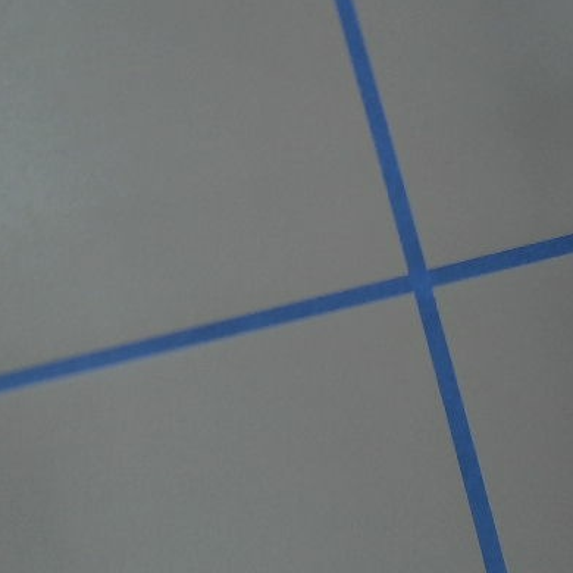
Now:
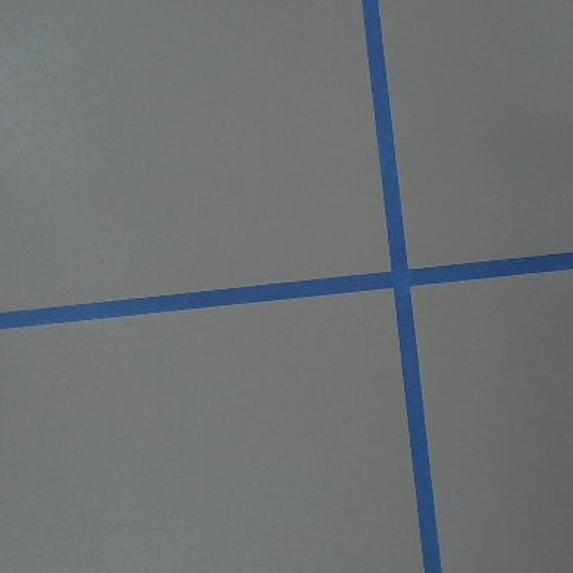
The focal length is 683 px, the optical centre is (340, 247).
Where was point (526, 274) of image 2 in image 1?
[559, 256]
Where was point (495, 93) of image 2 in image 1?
[493, 65]
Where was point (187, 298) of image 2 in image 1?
[187, 337]
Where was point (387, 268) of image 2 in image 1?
[403, 271]
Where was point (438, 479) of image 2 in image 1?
[496, 502]
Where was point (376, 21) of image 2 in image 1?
[353, 9]
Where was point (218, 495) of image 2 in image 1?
[250, 555]
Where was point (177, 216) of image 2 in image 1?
[165, 248]
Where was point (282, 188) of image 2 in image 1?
[277, 201]
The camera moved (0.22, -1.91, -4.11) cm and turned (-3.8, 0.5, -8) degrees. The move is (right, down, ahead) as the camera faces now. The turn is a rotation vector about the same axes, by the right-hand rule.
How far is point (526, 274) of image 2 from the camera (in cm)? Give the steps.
Match in image 1: (559, 256)
Lens distortion: small
Corrected for the turn = (559, 256) rotated by (3.8, -0.5, 8) degrees = (552, 241)
Parallax in y = 241 - 274 = -33 px
Pixels from centre = 241 - 247 = -6 px
Depth = (focal length * move down - pixels from centre * move ahead) / parallax = (683 * (-1.91) - (-6) * (-4.11)) / (-33) = (-1304.53 - 24.66) / (-33) = -1329.19 / (-33) = 40.3 cm
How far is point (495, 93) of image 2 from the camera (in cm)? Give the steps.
Match in image 1: (493, 65)
Lens distortion: small
Corrected for the turn = (493, 65) rotated by (3.8, -0.5, 8) degrees = (517, 39)
Parallax in y = 39 - 93 = -54 px
Pixels from centre = 39 - 247 = -208 px
Depth = (focal length * move down - pixels from centre * move ahead) / parallax = (683 * (-1.91) - (-208) * (-4.11)) / (-54) = (-1304.53 - 854.88) / (-54) = -2159.41 / (-54) = 40.0 cm
